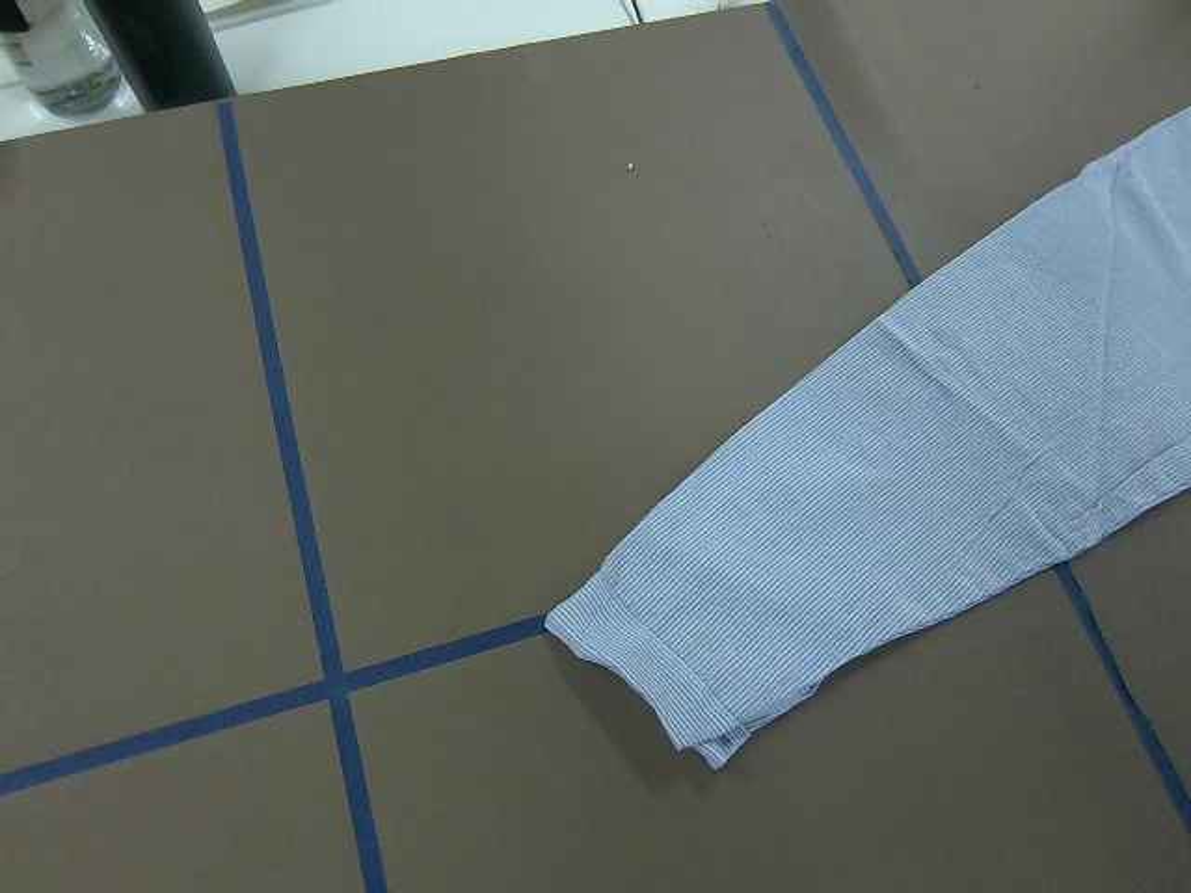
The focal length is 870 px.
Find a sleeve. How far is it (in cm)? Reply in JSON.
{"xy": [1002, 419], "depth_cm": 52.3}
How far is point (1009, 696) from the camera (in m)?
0.461
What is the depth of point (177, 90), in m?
0.634
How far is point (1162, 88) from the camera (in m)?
0.641
